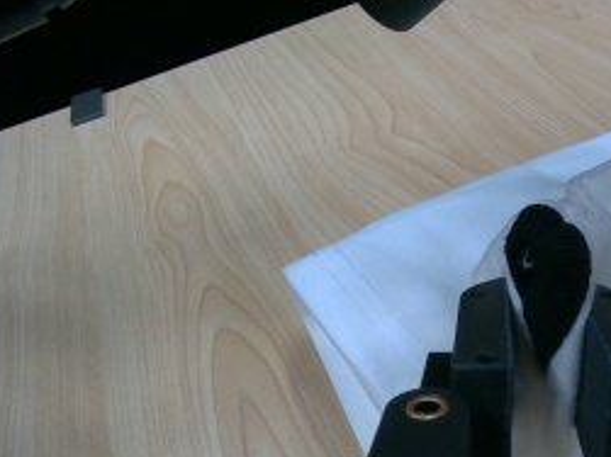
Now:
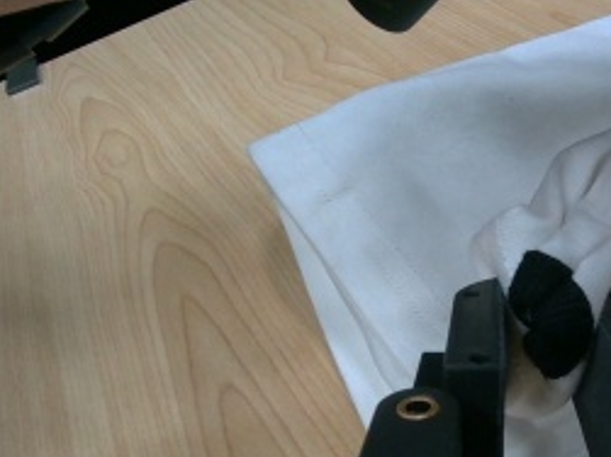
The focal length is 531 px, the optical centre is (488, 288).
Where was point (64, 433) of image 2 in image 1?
out of view
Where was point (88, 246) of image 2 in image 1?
[146, 320]
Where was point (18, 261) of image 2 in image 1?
[75, 326]
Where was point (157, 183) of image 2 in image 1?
[217, 254]
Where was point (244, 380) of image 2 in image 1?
out of view
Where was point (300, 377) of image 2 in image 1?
out of view
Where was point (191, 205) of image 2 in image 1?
[252, 286]
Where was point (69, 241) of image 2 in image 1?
[127, 310]
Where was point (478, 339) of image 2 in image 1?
on the gripper
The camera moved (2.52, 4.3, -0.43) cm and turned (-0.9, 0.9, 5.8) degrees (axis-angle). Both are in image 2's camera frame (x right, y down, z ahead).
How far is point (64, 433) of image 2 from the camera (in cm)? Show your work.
In image 1: out of view, so can't triangulate
Depth by eye: about 16.6 cm
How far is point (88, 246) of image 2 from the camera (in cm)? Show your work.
In image 1: (146, 320)
Lens distortion: small
With the camera's turn undone = (146, 320) rotated by (0.9, -0.9, -5.8) degrees = (139, 347)
Disparity in y = 347 - 246 = 101 px
Pixels from centre = 347 - 288 = 59 px
Depth = (focal length * move down - pixels from centre * move ahead) / disparity = (531 * 4.3 - 59 * (-0.43)) / 101 = (2283.3 - (-25.37)) / 101 = 2308.67 / 101 = 22.9 cm
